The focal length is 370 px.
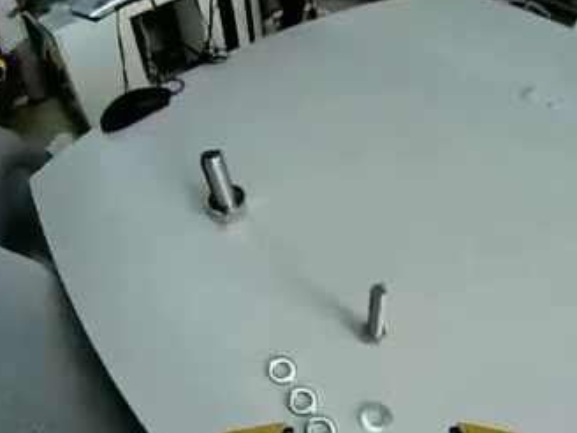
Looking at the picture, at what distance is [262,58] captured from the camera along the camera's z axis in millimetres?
564

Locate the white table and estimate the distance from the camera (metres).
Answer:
(555,229), 0.267 metres

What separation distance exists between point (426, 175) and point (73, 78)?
199.6 cm

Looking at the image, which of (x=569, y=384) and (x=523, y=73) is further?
(x=523, y=73)

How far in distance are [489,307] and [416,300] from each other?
0.179ft

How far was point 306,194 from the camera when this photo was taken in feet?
1.08

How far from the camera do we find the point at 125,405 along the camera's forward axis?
9.82 inches

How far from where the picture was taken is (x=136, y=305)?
27.8 cm

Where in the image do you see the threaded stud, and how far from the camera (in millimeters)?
[375, 312], 204 millimeters

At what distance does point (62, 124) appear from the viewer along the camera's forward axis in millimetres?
2218

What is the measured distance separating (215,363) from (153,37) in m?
2.98

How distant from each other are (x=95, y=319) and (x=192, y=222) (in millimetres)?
121

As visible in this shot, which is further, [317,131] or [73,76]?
[73,76]

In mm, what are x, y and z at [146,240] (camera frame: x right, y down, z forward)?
(-130, 18, 325)

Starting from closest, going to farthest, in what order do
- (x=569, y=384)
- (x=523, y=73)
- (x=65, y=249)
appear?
1. (x=569, y=384)
2. (x=65, y=249)
3. (x=523, y=73)

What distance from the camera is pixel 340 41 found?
58.6 centimetres

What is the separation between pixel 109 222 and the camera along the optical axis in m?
0.35

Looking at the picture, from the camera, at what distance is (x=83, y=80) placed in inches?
67.04

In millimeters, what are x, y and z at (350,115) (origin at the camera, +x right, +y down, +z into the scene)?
(68, -117, 412)
